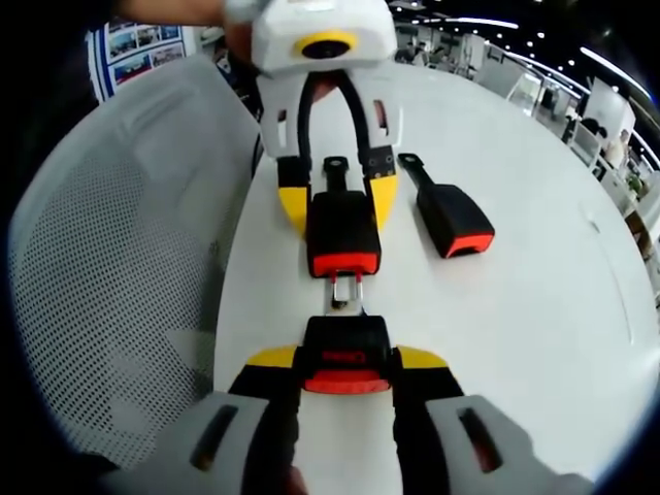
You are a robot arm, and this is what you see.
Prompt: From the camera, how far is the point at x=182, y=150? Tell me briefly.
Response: The point at x=182, y=150 sits 16.1 cm from the camera.

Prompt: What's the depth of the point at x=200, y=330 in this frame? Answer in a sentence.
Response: The point at x=200, y=330 has a depth from the camera of 14.7 cm.

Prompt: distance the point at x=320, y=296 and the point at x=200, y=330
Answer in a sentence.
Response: The distance of the point at x=320, y=296 from the point at x=200, y=330 is about 10.8 cm.

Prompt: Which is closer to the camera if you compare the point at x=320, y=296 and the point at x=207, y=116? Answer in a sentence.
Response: In the depth comparison of the point at x=320, y=296 and the point at x=207, y=116, the closer one is the point at x=320, y=296.

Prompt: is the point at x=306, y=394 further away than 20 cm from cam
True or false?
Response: False.

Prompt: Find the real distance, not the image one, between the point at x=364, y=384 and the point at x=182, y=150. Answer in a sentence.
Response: From the point at x=364, y=384 to the point at x=182, y=150 it is 25.1 cm.

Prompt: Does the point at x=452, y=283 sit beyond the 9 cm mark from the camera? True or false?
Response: True.

